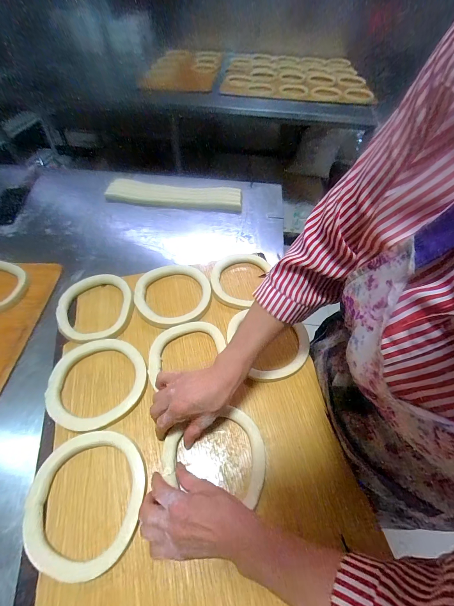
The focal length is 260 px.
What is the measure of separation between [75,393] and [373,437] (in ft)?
1.521

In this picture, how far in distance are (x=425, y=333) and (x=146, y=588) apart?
423 mm

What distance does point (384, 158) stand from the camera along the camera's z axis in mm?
240

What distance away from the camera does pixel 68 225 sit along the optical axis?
29.34 inches

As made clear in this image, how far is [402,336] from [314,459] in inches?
10.94

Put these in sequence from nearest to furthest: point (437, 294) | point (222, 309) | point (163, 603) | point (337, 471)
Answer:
point (437, 294) → point (163, 603) → point (337, 471) → point (222, 309)

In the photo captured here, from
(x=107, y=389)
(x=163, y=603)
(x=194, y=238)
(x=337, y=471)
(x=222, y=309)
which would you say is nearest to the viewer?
(x=163, y=603)

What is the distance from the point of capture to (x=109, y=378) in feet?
1.571

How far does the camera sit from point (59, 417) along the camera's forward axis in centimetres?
41.3

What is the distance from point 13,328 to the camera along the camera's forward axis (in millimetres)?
533

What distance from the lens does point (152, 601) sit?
12.34 inches

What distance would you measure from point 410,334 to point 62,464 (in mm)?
469

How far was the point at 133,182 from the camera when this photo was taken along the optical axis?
83.0 centimetres

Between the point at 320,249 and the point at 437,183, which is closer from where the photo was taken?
the point at 437,183

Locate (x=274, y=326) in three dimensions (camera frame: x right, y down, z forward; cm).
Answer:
(6.4, 3.2, 35.5)

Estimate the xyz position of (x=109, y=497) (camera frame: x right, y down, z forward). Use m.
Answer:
(-0.167, 0.276, 0.375)

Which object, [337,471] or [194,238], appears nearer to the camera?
[337,471]

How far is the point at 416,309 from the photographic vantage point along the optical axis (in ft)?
0.661

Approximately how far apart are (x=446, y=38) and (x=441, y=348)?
22.4cm

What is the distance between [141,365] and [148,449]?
0.137m

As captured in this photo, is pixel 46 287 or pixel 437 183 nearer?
pixel 437 183

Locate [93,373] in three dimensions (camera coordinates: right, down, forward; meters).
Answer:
(-0.243, 0.129, 0.481)

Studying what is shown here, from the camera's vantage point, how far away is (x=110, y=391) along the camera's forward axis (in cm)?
46.7
